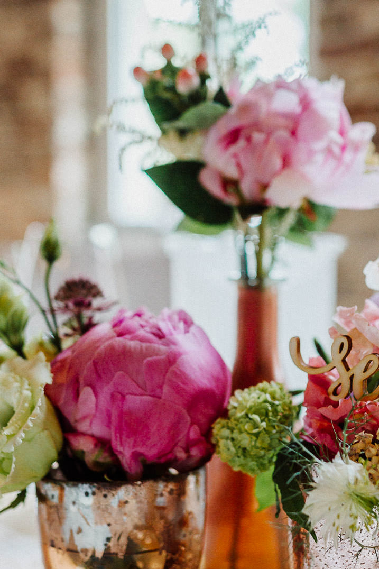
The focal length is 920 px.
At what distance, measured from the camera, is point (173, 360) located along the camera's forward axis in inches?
23.4

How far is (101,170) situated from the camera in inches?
153

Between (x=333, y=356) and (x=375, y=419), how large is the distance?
0.15ft

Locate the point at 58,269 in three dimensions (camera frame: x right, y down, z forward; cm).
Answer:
(-11, -1, 83)

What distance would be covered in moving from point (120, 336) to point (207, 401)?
72 mm

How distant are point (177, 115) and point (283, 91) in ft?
0.40

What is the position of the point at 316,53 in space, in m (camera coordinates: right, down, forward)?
(0.43, -0.78, 3.14)

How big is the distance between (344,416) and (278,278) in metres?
0.25

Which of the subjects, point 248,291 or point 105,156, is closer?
point 248,291

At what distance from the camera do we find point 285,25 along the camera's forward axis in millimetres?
804

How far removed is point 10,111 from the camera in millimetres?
3942

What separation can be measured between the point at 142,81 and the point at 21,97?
10.7 ft

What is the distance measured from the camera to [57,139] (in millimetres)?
3799

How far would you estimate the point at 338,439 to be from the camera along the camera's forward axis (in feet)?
1.78

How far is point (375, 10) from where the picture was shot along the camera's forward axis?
9.68ft

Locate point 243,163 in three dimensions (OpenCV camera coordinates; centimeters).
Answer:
(4, -9, 68)

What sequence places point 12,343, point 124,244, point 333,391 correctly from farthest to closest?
point 124,244
point 12,343
point 333,391

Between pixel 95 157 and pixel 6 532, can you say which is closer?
pixel 6 532

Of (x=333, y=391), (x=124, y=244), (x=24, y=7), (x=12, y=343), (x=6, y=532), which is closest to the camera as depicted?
(x=333, y=391)

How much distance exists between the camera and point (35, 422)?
586 millimetres

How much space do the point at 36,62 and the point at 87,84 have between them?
22cm

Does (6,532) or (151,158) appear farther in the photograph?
(6,532)

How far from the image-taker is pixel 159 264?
1.69 meters
